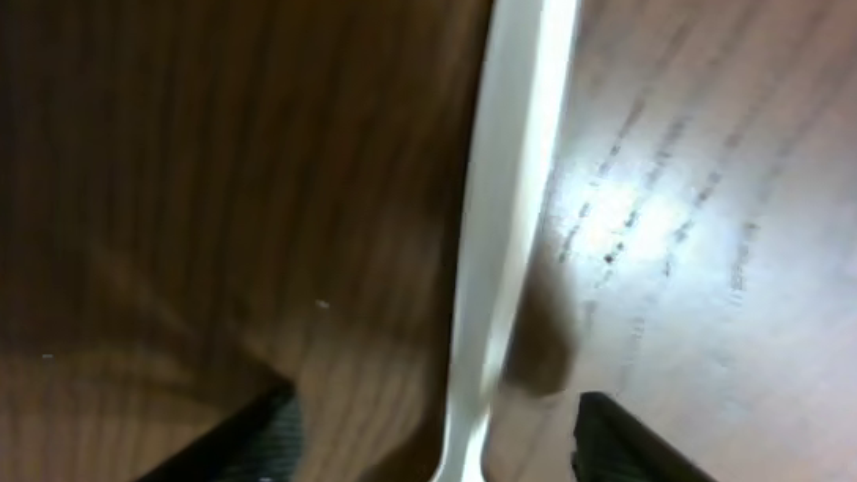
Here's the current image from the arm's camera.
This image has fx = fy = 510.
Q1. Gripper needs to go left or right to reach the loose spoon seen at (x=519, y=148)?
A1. right

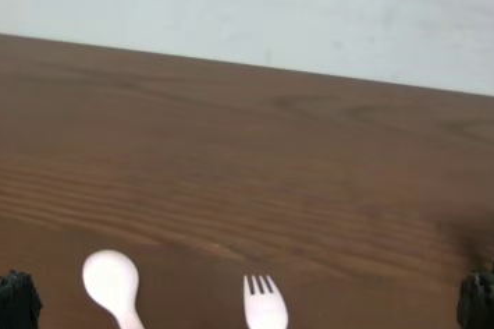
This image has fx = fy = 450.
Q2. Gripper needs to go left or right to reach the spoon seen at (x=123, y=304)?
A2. left

